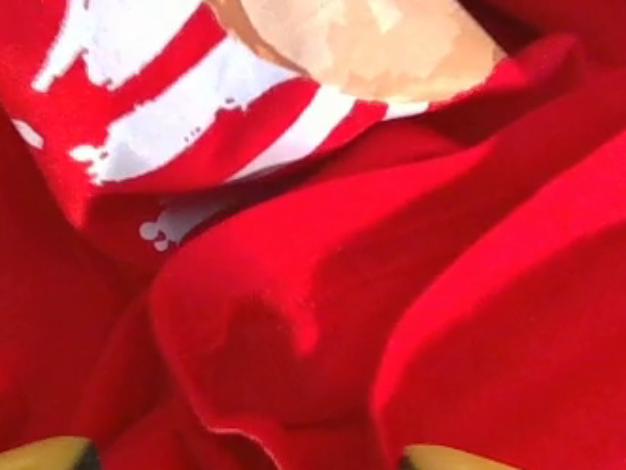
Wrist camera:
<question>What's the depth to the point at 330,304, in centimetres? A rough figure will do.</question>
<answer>Maybe 12 centimetres.</answer>
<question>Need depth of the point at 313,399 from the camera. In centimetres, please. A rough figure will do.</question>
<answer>Maybe 11 centimetres.</answer>
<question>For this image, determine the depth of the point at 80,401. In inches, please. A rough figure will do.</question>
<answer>The point at 80,401 sits about 5 inches away.</answer>
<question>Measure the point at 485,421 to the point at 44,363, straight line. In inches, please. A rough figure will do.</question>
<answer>It's about 3 inches.</answer>
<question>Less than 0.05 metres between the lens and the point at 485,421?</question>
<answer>No</answer>
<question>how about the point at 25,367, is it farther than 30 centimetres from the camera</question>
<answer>No</answer>
